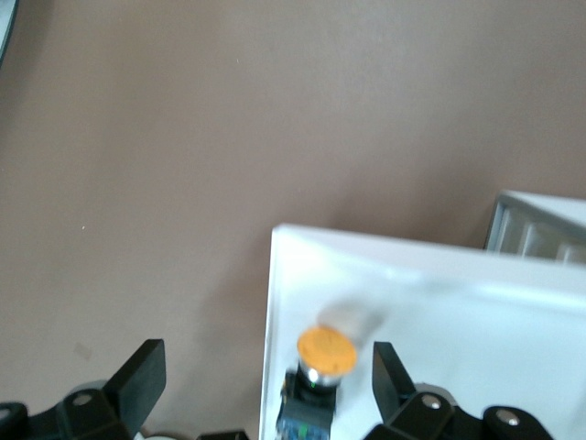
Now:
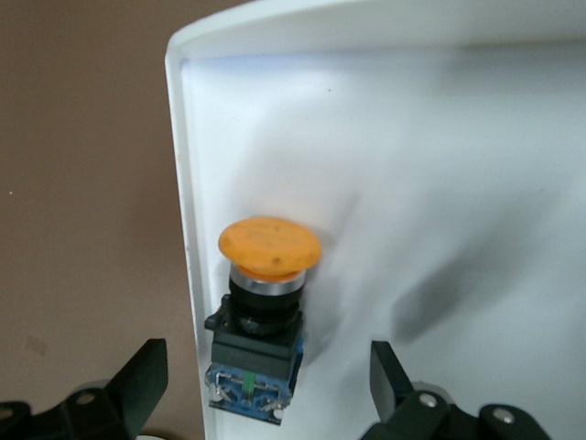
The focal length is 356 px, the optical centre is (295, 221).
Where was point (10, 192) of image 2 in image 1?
[82, 227]
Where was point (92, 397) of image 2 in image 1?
on the gripper
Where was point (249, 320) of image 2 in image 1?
[307, 391]
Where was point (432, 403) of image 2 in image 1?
on the gripper
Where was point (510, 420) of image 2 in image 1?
on the gripper
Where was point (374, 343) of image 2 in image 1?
on the gripper
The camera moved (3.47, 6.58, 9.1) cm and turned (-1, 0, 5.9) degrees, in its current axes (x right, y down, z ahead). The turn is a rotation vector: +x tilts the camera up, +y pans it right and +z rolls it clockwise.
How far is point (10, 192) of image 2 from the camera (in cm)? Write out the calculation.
Same point in image 1: (82, 227)
Lens distortion: small
Without the rotation = (82, 227) rotated by (1, 0, -5.9) degrees = (84, 243)
Disparity in x = 84 - 10 = 74 px
Pixels from centre = 84 - 295 = -211 px
Depth = (focal length * move right - pixels from centre * move ahead) / disparity = (356 * 3.47 - (-211) * 9.1) / 74 = (1235.32 - (-1920.1)) / 74 = 3155.42 / 74 = 42.6 cm
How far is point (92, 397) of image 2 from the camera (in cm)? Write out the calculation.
Same point in image 1: it moves with the camera, so can't triangulate
Estimated depth ~ 10.9 cm
